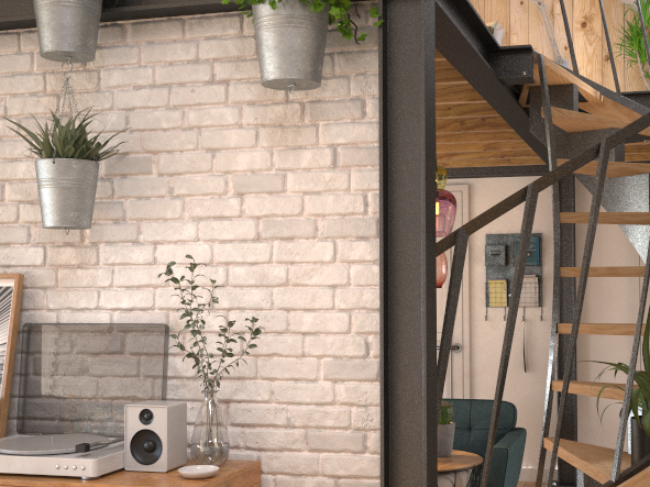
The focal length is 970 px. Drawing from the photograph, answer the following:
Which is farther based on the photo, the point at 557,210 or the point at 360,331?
the point at 557,210

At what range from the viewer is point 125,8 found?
123 inches

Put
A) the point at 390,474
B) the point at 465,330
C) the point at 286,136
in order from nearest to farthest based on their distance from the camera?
the point at 390,474 → the point at 286,136 → the point at 465,330

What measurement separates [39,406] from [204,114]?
1.08m

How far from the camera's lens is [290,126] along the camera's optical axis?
3016 millimetres

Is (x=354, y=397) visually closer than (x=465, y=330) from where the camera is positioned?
Yes

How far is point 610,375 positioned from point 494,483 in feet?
7.09

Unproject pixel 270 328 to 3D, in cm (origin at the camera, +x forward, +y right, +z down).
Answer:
(301, -17, 26)

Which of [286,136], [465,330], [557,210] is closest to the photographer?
[286,136]

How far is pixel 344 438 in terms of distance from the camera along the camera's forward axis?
291 cm

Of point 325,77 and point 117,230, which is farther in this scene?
point 117,230

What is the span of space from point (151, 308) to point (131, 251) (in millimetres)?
195

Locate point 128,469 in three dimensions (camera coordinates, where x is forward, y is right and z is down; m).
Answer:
(2.84, -0.56, 0.65)

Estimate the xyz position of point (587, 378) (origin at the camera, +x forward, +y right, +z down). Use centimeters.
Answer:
(723, 199, 103)

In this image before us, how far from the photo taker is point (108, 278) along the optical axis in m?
3.20

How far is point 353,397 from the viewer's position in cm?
291

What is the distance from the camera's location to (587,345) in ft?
23.8

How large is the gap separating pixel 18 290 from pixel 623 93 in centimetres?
319

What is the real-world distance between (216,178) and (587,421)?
16.4 feet

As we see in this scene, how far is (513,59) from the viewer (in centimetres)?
410

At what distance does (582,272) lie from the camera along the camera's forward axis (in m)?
2.89

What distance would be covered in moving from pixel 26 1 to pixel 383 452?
1.87 m

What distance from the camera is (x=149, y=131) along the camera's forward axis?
318 cm
